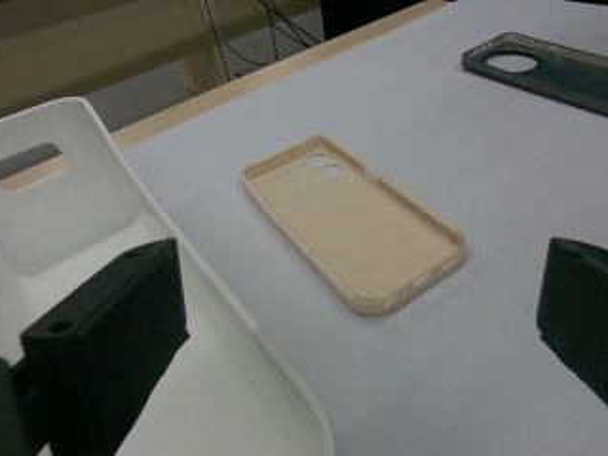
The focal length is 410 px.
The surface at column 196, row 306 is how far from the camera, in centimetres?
24.1 centimetres
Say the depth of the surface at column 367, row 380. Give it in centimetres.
19.2 centimetres
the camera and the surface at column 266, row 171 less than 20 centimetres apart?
no
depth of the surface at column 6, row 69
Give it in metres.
1.366 metres
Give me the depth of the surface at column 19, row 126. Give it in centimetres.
25.5 centimetres
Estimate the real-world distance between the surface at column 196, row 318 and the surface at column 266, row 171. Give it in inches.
5.4 inches
